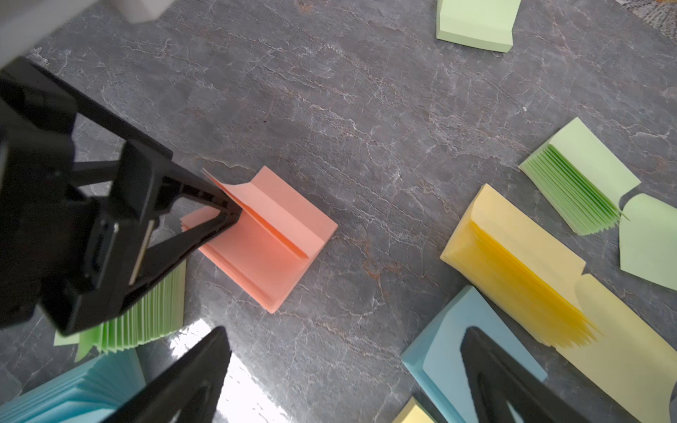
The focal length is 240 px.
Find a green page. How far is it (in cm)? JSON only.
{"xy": [476, 24], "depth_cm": 25.1}
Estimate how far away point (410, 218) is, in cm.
21.5
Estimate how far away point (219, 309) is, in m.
0.187
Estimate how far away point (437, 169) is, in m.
0.228
